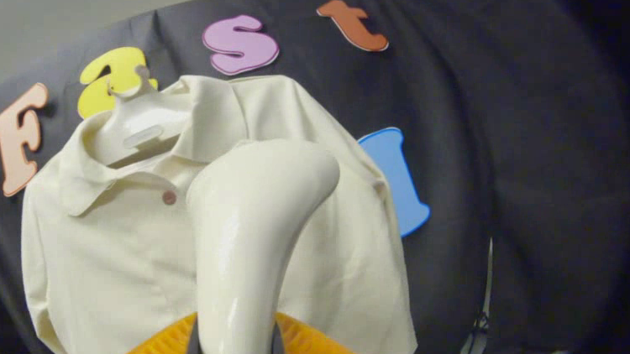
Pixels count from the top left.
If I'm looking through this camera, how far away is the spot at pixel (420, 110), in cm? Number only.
75.0
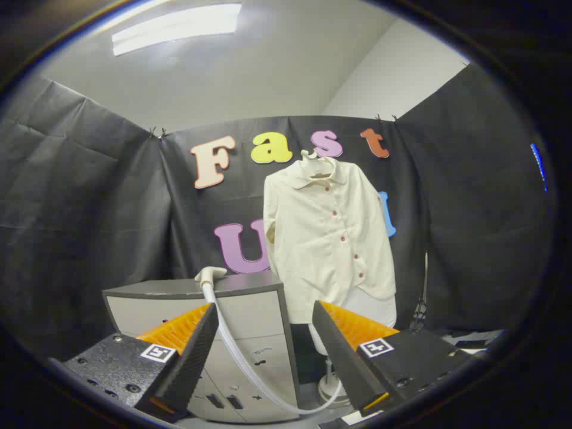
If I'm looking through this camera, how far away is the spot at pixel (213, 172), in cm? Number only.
104.0
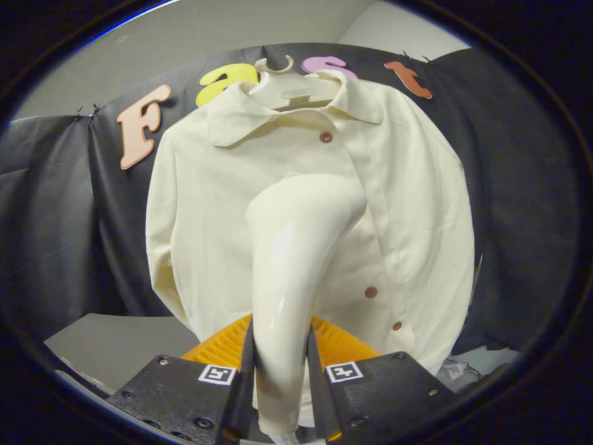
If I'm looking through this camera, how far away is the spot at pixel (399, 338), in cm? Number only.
20.8
